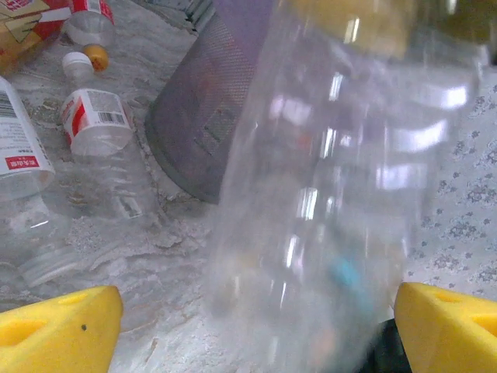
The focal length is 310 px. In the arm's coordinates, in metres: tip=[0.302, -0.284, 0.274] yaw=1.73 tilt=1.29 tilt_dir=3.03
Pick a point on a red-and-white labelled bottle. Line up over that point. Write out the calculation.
Red-and-white labelled bottle: pixel (93, 124)
Where the gripper would land: below the picture
Offset right in the picture ≈ -0.057 m
Offset up in the picture ≈ 0.224 m
Picture right, in the arm's axes = (cos(yaw), sin(yaw)) = (cos(1.73), sin(1.73)) = (-0.159, 0.987)
Picture up, in the arm's axes = (-sin(yaw), cos(yaw)) = (-0.987, -0.159)
Move = offset right · picture right + offset up · picture up = -0.057 · (-0.159, 0.987) + 0.224 · (-0.987, -0.159) = (-0.212, -0.092) m
Target = tip + move = (0.302, -0.284) + (-0.212, -0.092) = (0.090, -0.376) m
Distance to move = √((-0.212)² + (-0.092)²) = 0.231 m
Lined up before moving (within 0.02 m)? 0.231 ≥ 0.02, so no
